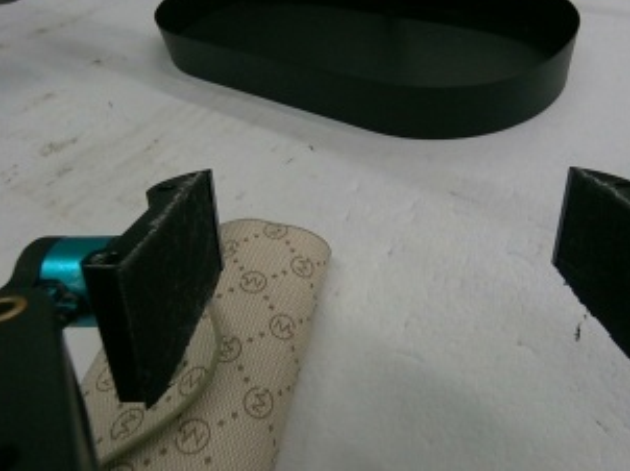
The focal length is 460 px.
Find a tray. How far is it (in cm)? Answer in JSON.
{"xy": [380, 105], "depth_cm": 22.8}
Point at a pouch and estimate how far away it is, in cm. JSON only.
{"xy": [255, 315], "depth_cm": 13.7}
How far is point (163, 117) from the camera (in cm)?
27.4
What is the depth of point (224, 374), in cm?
12.3
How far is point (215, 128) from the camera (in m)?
0.260
